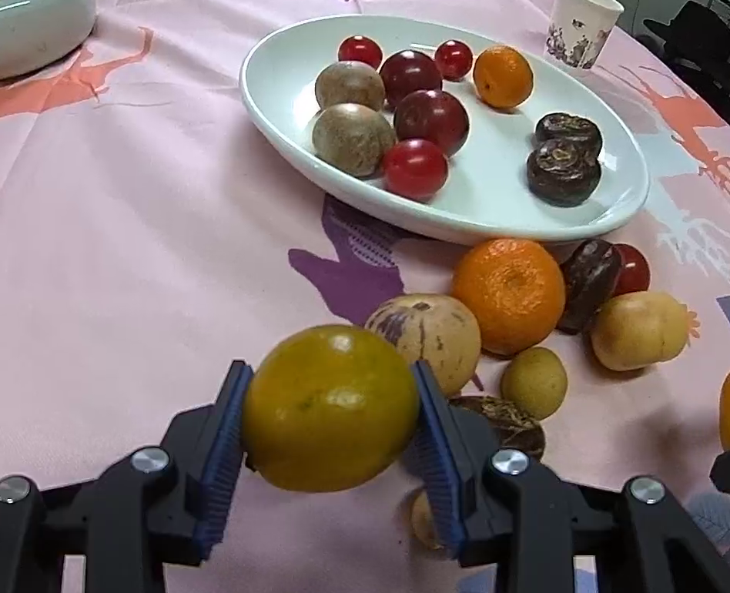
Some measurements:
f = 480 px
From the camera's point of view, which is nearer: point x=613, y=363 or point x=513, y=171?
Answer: point x=613, y=363
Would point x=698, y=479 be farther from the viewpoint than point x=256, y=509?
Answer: yes
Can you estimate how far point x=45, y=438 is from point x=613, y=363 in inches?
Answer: 8.8 inches
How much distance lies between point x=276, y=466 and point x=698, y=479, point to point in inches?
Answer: 7.6 inches
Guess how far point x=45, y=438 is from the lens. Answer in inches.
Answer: 5.3 inches
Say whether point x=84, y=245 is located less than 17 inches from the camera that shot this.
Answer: yes
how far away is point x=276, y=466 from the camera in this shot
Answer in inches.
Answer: 3.7 inches
